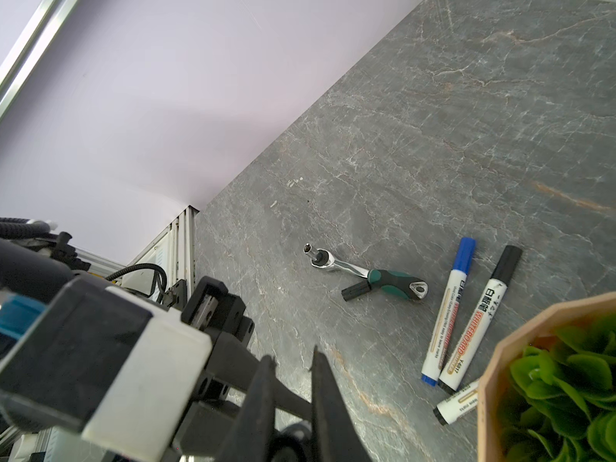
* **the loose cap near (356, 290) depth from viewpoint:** 12.5 inches
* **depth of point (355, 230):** 14.5 inches
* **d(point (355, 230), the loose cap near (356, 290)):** 3.3 inches
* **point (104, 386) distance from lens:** 2.6 inches
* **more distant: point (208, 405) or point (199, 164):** Point (199, 164)
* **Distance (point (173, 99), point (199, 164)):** 5.6 inches
